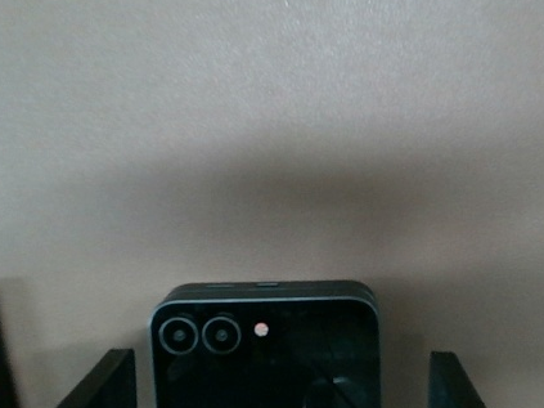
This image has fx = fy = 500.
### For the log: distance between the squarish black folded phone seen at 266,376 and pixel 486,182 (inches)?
3.6 inches.

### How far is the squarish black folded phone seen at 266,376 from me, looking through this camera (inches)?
6.1 inches.

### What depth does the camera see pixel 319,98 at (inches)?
6.1 inches.

